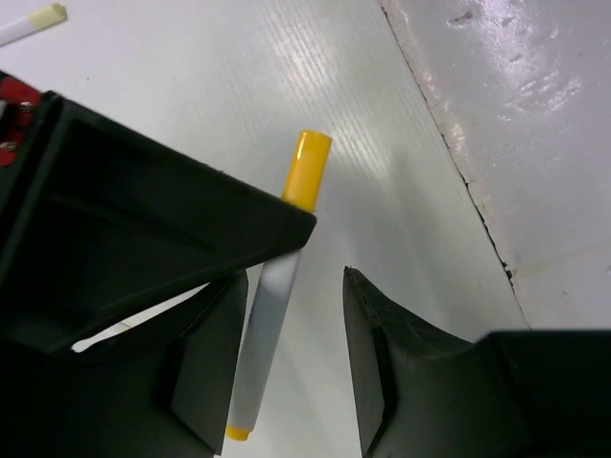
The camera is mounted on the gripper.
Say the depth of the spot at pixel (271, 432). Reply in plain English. Looks like 32.1 centimetres.
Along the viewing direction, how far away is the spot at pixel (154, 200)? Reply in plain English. Depth: 11.2 centimetres.
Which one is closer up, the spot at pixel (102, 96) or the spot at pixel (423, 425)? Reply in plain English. The spot at pixel (423, 425) is nearer the lens.
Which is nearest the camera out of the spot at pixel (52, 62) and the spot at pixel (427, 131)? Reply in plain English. Pretty sure it's the spot at pixel (427, 131).
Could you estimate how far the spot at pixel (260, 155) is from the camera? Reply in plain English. Close to 28.9 centimetres.
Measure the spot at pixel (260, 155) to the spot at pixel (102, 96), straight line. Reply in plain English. Looks like 15.8 centimetres.
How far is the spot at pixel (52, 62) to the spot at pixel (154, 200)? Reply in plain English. 32.1 centimetres
